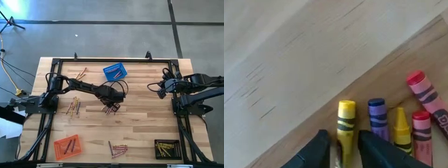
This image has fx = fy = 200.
Q1. Robot, how far are your fingertips from the yellow crayon at x=345, y=140, in m?
A1. 0.015

Q2. For the purple crayon at x=378, y=116, give the up-or-down offset from the gripper's boresight in the wrist image. Use m.
A2. 0.021 up

Q3. Figure out whether the purple crayon at x=378, y=116 lies left or right of the hand.
A3. right

Q4. How far does the camera sit from the purple crayon at x=378, y=116, in m?
A4. 0.088

